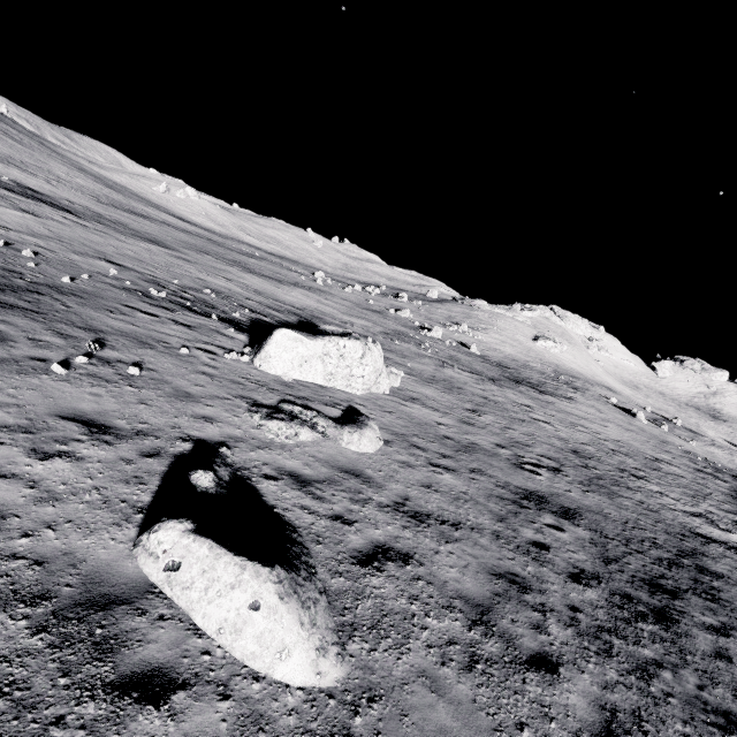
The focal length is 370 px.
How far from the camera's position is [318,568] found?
609cm

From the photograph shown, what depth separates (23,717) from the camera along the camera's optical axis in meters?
3.24

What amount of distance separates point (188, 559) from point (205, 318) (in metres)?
14.1

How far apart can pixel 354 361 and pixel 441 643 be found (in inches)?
404

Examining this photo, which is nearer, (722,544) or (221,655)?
(221,655)

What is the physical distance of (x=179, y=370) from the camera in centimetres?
1083

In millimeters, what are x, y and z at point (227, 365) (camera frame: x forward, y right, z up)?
(12648, -4842, 99)

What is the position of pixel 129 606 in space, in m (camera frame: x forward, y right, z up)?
(4.43, -2.87, -2.86)

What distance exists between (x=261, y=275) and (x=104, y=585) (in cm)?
3768

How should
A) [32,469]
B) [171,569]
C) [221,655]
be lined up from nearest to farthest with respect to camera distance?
[221,655] → [171,569] → [32,469]

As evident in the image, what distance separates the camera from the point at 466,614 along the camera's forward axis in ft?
21.0

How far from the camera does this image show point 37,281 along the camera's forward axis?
12828 millimetres

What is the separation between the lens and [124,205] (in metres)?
45.8

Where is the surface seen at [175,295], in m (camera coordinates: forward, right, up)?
(18.55, -9.71, 3.68)

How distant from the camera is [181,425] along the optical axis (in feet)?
27.2

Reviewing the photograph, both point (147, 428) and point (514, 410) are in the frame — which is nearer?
point (147, 428)

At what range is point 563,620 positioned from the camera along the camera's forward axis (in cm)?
730

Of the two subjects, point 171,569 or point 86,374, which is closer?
point 171,569

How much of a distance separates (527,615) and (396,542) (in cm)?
276

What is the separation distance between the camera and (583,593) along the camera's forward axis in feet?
27.9

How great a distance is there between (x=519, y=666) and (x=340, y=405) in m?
9.05

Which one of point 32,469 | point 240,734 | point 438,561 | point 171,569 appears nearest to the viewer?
point 240,734

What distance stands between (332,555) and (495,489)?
7.47 m
